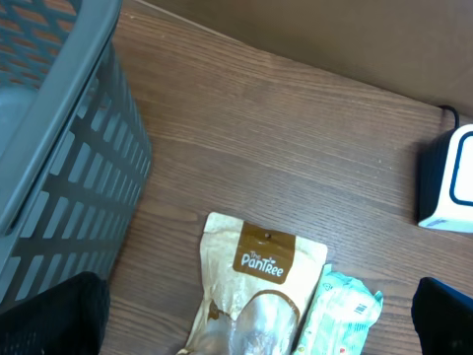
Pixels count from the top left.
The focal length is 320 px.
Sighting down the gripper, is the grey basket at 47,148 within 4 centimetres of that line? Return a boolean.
false
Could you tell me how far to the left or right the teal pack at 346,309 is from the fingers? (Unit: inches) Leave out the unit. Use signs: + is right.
4.1
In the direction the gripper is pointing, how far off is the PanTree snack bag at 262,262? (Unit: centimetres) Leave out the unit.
21.7
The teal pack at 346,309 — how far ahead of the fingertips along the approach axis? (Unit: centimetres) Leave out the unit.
19.7
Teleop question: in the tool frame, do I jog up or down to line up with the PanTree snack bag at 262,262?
down
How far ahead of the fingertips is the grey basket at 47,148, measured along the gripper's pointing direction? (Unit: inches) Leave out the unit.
2.7
